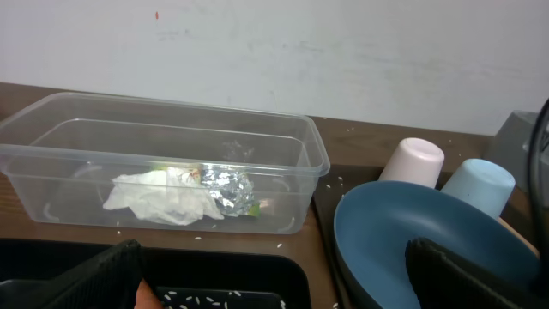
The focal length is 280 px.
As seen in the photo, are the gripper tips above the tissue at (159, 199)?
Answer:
no
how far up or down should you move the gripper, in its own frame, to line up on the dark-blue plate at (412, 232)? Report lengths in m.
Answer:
down 0.159 meters
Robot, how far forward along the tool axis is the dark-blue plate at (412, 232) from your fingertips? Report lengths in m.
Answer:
approximately 0.190 meters
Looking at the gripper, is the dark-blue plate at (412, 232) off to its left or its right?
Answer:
right
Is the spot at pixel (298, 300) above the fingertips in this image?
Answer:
no
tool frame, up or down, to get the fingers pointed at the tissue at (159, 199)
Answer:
down
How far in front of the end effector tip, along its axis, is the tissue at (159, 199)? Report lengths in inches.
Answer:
approximately 6.1 inches
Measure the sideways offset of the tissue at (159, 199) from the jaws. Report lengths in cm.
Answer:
left 11.4 centimeters
